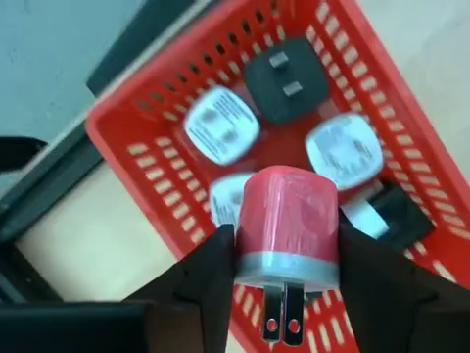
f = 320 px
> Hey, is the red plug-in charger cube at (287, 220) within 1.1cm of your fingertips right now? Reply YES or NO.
NO.
